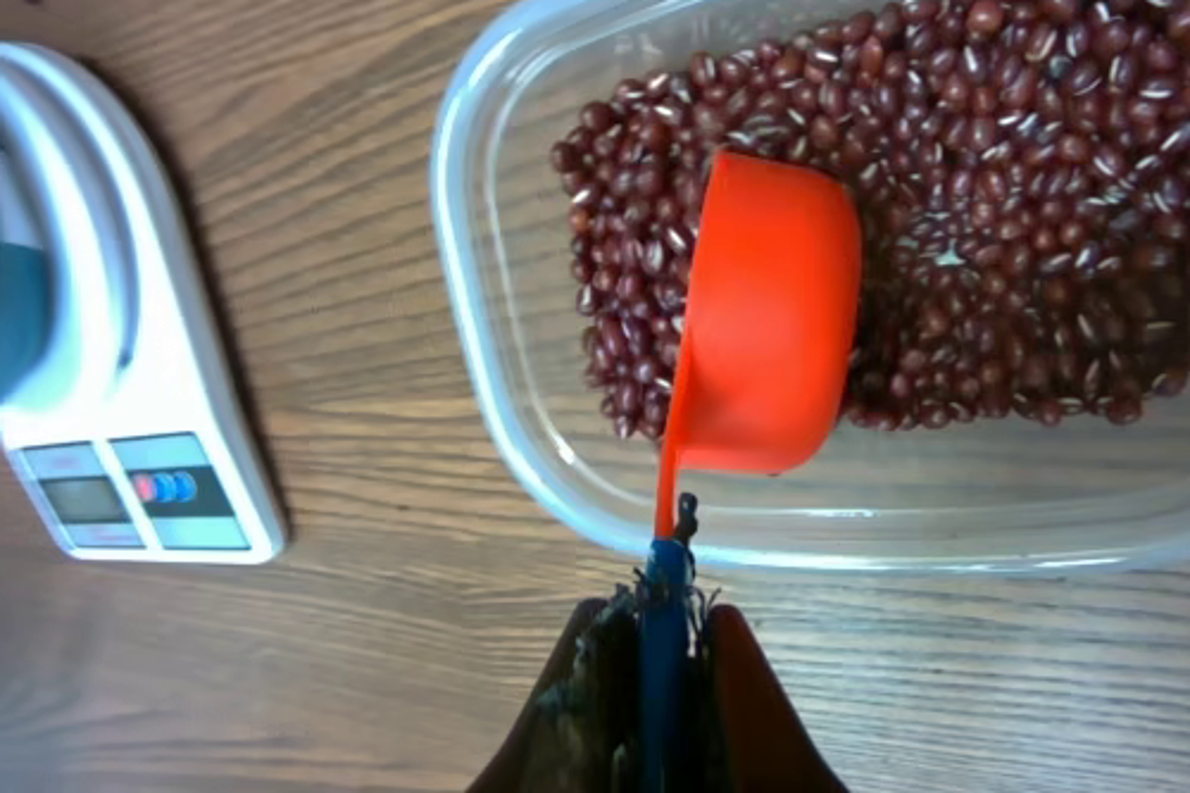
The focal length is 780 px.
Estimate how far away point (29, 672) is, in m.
0.460
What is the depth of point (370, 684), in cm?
33.0
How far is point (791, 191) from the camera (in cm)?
14.7
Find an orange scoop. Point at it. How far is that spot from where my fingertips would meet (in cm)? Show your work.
Where the fingertips would meet: pixel (681, 644), depth ≈ 9.5 cm
Orange scoop: pixel (772, 303), depth ≈ 13.8 cm
Ahead = object depth − fingertip depth = 13.8 − 9.5 = 4.3 cm
Right of the fingertips ≈ 1.6 cm
Down from the fingertips ≈ -4.5 cm
Straight-line distance = √(ahead² + right² + down²) = √(4.3² + 1.6² + (-4.5)²) = 6.4 cm
